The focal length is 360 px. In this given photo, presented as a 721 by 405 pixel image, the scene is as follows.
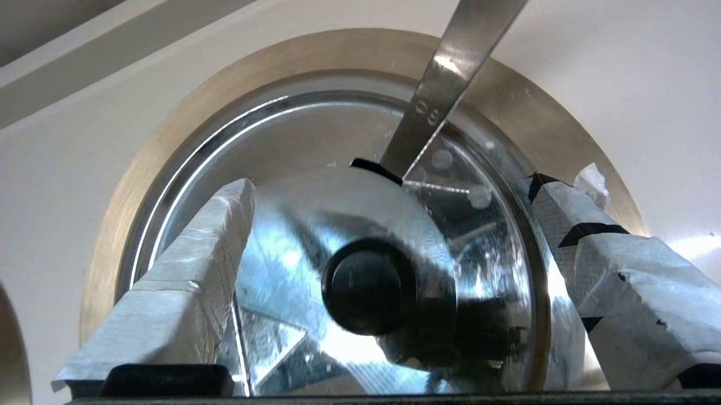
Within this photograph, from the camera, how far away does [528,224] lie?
161mm

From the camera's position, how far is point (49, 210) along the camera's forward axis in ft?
0.816

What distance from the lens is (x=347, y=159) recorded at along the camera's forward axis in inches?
7.51

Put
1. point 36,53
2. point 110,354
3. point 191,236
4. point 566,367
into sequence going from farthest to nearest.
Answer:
point 36,53, point 566,367, point 191,236, point 110,354

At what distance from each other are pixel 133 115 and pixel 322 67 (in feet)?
0.450

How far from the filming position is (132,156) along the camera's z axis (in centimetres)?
23.6

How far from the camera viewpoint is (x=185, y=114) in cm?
21.7

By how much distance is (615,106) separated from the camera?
17.0cm

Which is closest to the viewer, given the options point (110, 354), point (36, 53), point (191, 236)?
point (110, 354)

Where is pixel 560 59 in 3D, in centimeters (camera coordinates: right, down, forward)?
(9.8, -7.1, 18.0)

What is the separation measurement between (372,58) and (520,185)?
10.1 cm

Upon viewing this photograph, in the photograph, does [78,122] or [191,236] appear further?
[78,122]

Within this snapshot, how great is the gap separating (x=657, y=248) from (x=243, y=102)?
0.653ft

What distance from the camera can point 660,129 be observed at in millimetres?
164

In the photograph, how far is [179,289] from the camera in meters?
0.075

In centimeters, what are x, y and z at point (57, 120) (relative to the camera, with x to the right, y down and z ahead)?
(-21.8, -5.9, 25.6)

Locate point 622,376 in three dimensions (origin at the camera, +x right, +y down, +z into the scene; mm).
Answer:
(54, 36, 75)

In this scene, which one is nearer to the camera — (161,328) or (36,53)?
(161,328)

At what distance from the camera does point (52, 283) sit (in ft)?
0.787

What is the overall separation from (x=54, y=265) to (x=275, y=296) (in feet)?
0.626

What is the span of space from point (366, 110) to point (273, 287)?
0.333ft

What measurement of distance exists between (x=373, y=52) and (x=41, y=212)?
0.829ft

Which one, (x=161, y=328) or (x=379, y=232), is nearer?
(x=161, y=328)
